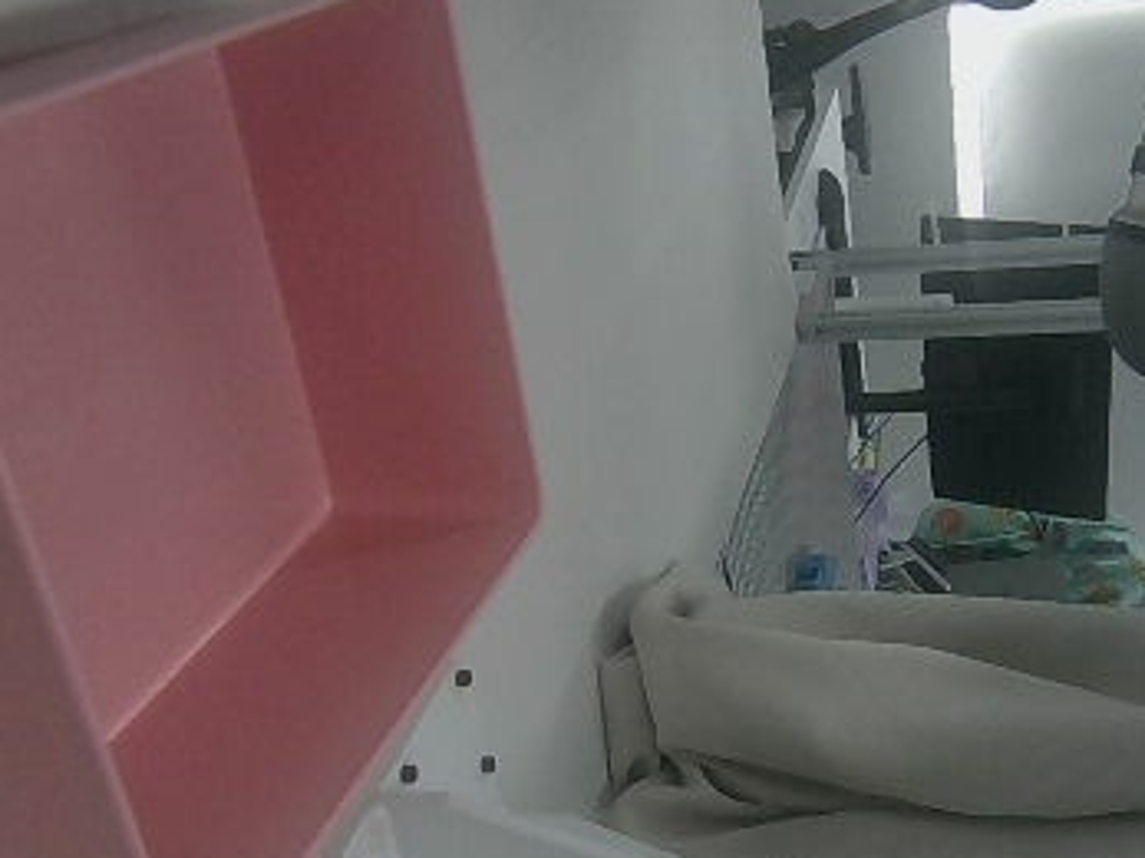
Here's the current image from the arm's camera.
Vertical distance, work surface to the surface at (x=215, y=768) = 0.05 m
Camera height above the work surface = 0.34 m
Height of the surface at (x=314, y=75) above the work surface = 0.04 m
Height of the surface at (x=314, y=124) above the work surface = 0.04 m
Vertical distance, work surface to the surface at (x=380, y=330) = 0.04 m
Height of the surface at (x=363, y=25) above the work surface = 0.07 m
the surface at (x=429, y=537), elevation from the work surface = 0.06 m
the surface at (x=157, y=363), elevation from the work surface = 0.00 m
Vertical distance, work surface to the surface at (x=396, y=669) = 0.09 m
